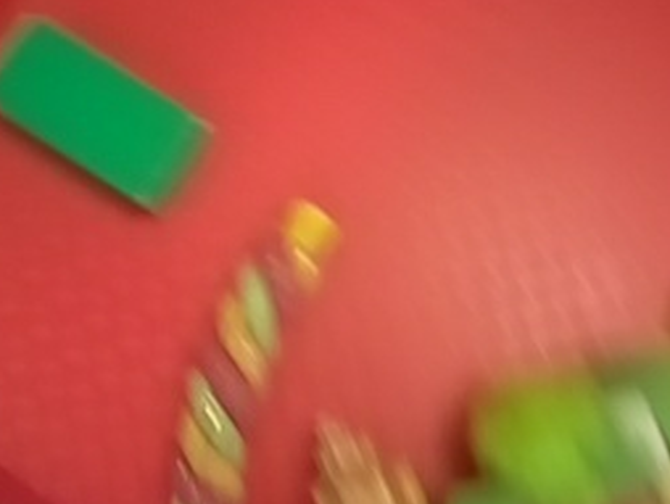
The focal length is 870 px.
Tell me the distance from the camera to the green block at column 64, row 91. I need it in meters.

I'd estimate 0.244 m.

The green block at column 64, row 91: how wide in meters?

The green block at column 64, row 91: about 0.029 m.

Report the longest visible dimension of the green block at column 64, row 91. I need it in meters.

Roughly 0.064 m.

